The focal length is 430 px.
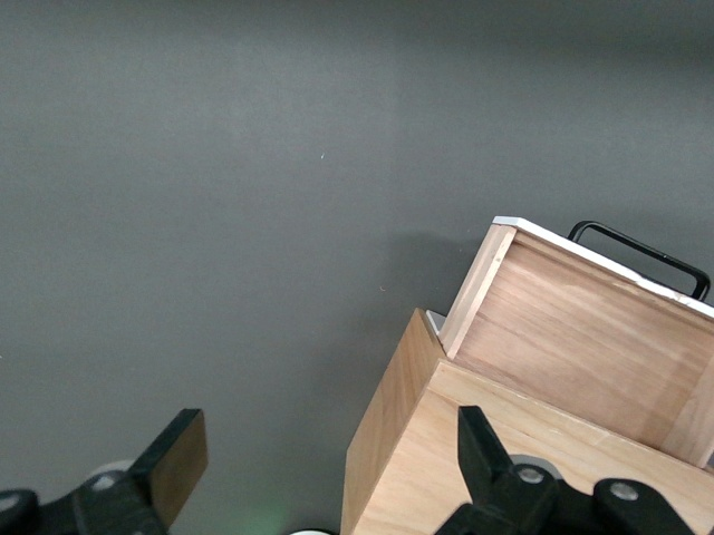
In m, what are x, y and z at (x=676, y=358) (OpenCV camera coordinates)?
(0.381, 0.104, 0.516)

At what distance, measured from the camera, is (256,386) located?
2.173 ft

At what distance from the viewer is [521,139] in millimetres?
591

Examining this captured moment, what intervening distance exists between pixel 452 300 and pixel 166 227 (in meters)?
0.426

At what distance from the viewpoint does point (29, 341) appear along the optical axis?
2.147 feet

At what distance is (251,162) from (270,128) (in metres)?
0.053

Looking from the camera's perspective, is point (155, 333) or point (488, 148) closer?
point (488, 148)

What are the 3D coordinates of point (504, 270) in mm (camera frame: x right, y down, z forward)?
(166, -2, 498)

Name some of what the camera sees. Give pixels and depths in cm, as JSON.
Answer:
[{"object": "box", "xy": [447, 469], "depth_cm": 44.5}]

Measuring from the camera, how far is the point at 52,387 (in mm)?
668

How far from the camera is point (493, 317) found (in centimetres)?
50.4

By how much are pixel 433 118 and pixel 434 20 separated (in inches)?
4.90

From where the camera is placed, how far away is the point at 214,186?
23.95 inches

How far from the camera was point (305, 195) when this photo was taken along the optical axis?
0.609m

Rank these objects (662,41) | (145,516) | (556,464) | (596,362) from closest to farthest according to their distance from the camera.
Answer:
(145,516), (556,464), (596,362), (662,41)

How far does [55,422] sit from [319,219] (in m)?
0.533

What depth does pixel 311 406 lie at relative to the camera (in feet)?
2.188
